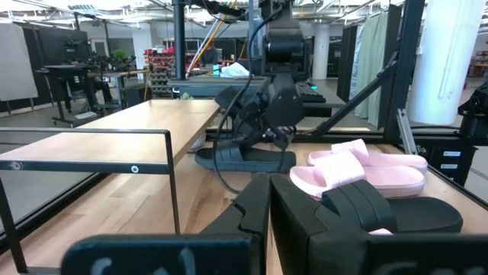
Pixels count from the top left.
<question>How much more must the gripper move forward for its fingers to be level with the black slide at x=419, y=214? Tell me briefly.</question>
<answer>21.5 centimeters forward.</answer>
<question>Give the lateral move that would center the gripper on the black slide at x=419, y=214. Tell me briefly.</question>
<answer>25.3 centimeters right, approximately.</answer>
